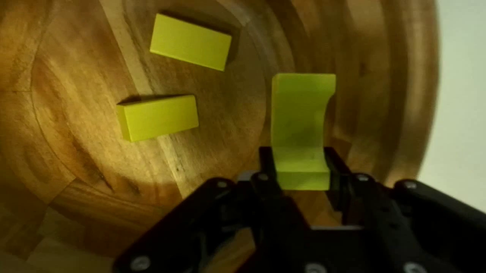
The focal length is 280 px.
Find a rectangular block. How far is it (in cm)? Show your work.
Location: (302, 91)
Edge pixels: (300, 189), (304, 74)
Apparent size = sqrt((304 - 300)^2 + (189 - 74)^2) = 115 px
Actual size: about 6.7 cm
Depth = focal length * actual size / apparent size = 280 * 6.7 / 115 = 16.3 cm
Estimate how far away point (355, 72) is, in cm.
18.5
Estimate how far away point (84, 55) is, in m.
0.214
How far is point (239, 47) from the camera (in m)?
0.240
